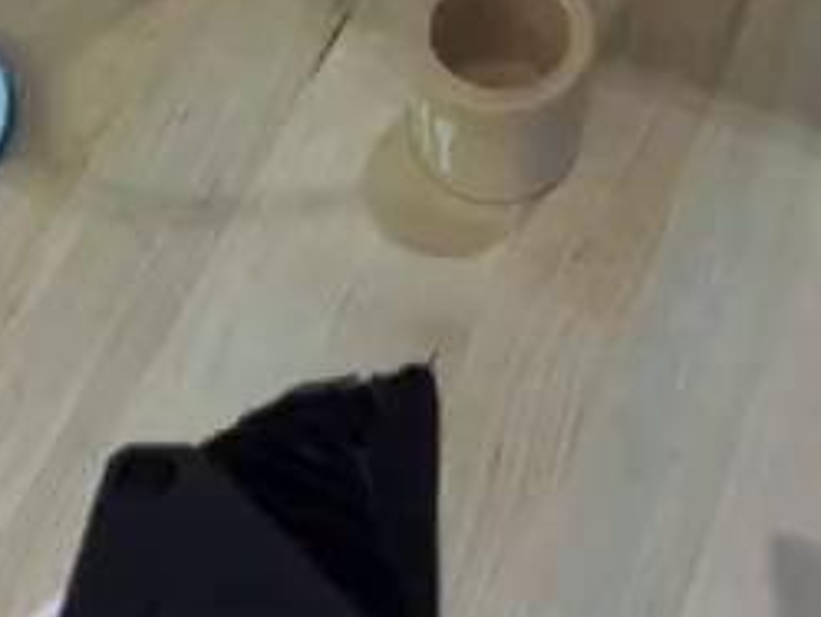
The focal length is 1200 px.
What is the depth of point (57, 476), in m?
0.370
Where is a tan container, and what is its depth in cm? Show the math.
Location: (506, 37)
Endpoints: (413, 73), (586, 95)
Apparent size = √((586 − 413)² + (95 − 73)²) = 174 px
Physical size ≈ 5.3 cm
Distance = focal length × physical size / apparent size = 1200 × 5.3 / 174 = 36.6 cm
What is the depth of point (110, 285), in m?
0.398
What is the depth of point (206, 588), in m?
0.120
